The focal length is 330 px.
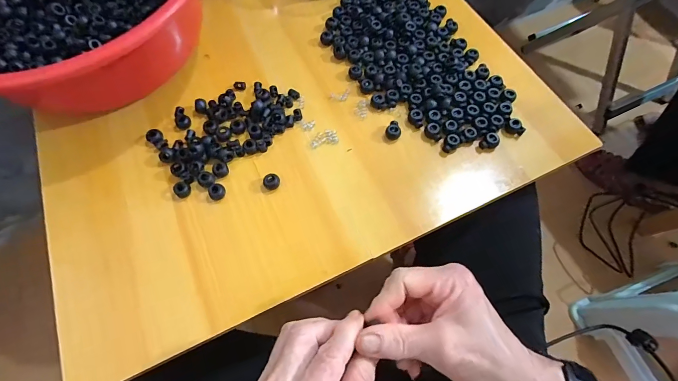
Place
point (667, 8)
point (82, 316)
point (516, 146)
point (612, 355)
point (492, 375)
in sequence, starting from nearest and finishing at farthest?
point (492, 375)
point (82, 316)
point (516, 146)
point (612, 355)
point (667, 8)

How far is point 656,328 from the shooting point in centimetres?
61.0

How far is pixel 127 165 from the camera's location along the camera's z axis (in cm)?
38.6

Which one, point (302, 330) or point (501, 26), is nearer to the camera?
point (302, 330)

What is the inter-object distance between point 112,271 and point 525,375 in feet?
1.213

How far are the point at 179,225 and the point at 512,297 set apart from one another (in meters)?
0.379

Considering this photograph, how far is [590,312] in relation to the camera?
73.7cm

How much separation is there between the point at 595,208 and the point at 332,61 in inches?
29.58

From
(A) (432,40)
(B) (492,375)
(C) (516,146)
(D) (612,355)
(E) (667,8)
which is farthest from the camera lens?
(E) (667,8)

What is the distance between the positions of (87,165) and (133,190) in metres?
0.066

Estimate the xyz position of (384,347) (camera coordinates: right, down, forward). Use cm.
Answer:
(3.1, 10.6, 22.6)

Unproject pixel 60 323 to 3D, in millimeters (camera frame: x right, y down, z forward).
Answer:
(-263, 126, 316)

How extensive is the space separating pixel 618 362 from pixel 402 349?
0.780m

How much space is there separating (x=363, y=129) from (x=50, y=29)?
417mm

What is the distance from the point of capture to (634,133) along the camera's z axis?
40.25 inches

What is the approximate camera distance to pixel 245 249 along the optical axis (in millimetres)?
340

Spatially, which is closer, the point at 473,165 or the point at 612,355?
the point at 473,165

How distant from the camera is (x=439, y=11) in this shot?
0.466m

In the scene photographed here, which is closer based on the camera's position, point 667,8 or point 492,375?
point 492,375

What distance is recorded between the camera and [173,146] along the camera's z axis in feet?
1.262

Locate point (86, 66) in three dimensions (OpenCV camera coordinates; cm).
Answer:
(-24.4, -12.0, 32.4)

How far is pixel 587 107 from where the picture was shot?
996 millimetres

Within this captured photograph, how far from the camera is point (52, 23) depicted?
0.428 metres
